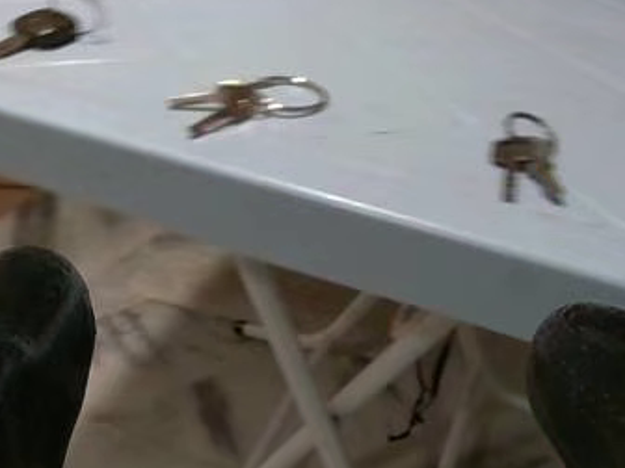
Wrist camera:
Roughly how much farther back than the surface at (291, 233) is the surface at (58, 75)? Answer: 6.7 cm
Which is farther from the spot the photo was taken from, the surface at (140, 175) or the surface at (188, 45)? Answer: the surface at (188, 45)
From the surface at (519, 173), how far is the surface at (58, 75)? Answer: 23.7 cm
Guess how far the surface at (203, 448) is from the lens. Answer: 104.7 cm
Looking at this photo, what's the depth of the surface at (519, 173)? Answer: 34.2 cm
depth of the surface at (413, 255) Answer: 30.9 cm
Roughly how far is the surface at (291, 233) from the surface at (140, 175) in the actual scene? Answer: 7.7 cm
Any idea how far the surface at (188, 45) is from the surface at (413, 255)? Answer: 20.8 cm
